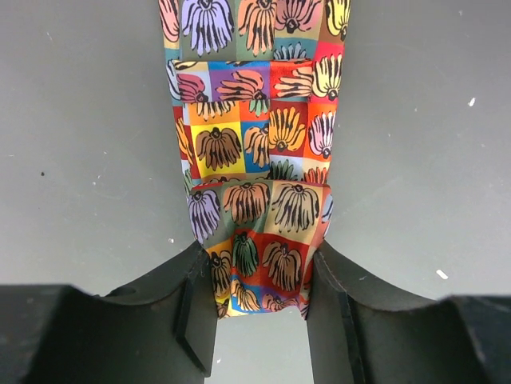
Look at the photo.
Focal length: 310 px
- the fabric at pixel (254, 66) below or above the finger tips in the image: above
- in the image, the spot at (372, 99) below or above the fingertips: above
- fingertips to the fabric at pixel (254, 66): 76 millimeters
